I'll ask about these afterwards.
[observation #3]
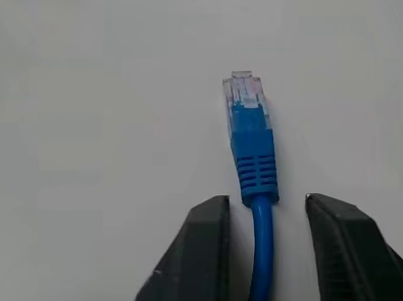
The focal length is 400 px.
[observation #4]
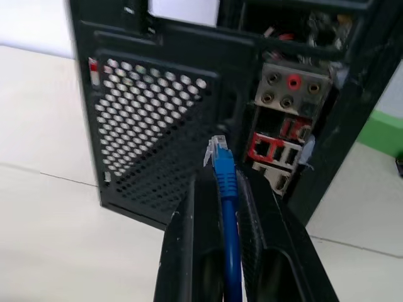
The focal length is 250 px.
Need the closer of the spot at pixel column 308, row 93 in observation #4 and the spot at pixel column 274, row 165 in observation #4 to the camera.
the spot at pixel column 308, row 93 in observation #4
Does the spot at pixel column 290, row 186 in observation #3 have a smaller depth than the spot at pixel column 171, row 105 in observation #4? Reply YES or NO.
YES
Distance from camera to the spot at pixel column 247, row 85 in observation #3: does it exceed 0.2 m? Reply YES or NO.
NO
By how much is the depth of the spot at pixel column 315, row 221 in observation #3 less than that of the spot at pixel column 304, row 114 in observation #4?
0.060 m
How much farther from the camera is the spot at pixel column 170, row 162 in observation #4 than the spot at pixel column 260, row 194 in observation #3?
0.096 m
